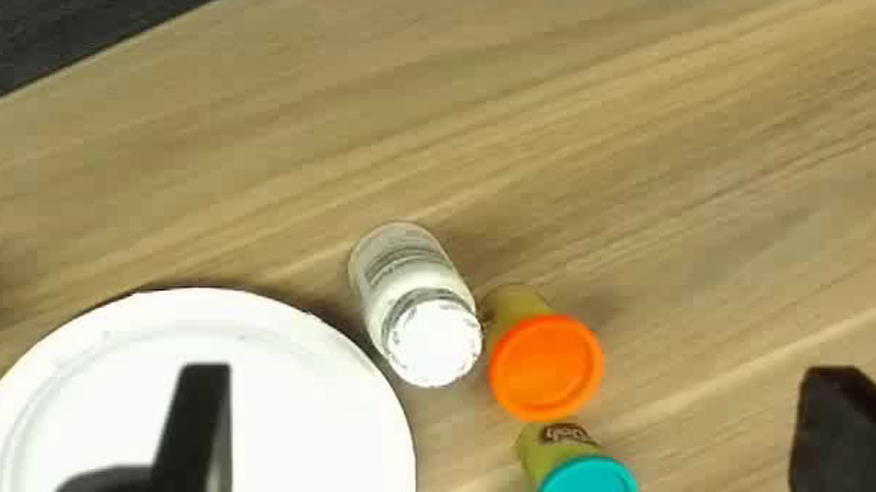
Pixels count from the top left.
Is the width of the orange lid larger than 0.02 m? Return a boolean.
Answer:
True
State whether the white plate located at (74, 413) lies to the right or left of the orange lid as seen in the image.
Answer:
Left
